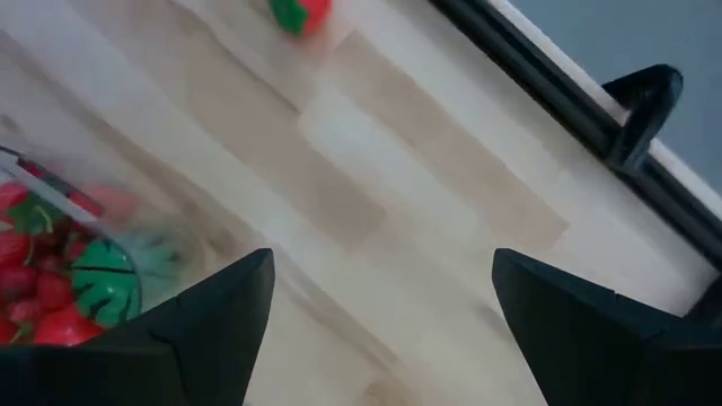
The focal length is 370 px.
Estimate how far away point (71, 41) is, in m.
0.267
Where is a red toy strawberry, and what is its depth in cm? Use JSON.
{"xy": [18, 276], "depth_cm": 22.9}
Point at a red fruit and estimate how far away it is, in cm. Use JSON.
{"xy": [53, 283], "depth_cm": 22.6}
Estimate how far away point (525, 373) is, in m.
0.282
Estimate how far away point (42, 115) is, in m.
0.267
